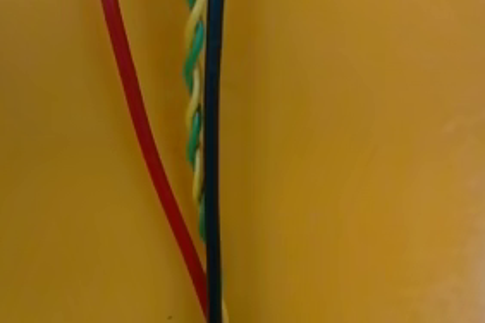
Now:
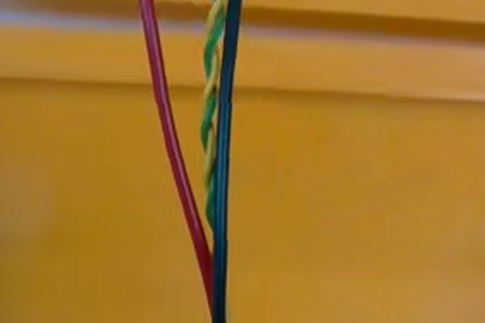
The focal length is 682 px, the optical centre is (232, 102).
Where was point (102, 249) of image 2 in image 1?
out of view
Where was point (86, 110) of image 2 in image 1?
out of view
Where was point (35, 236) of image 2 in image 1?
out of view
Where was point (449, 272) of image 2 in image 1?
out of view
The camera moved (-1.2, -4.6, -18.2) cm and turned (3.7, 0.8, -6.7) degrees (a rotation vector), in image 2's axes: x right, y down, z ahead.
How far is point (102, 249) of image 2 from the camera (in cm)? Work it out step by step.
In image 1: out of view, so can't triangulate
Estimated depth ~ 27.2 cm
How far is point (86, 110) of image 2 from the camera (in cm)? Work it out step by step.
In image 1: out of view, so can't triangulate
Estimated depth ~ 26.0 cm
